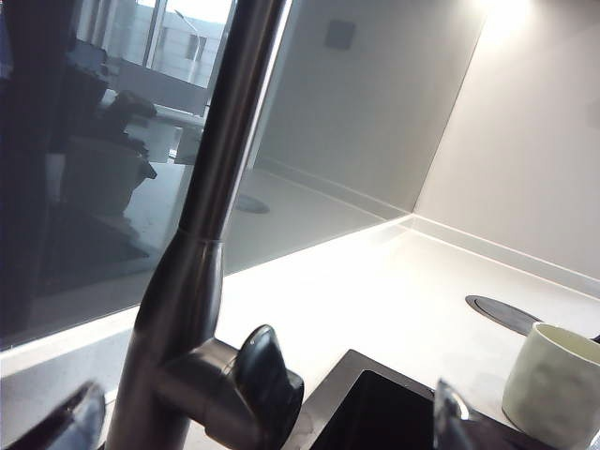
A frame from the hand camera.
(1) Getting the faucet at x=182, y=375 to the mug at x=550, y=400 means moving it which way on screen, right or left?
Solution: Right
(2) The mug at x=550, y=400 doesn't move, so does the faucet at x=182, y=375 have to travel farther from the camera or closer to the camera to get to it?
Solution: Farther
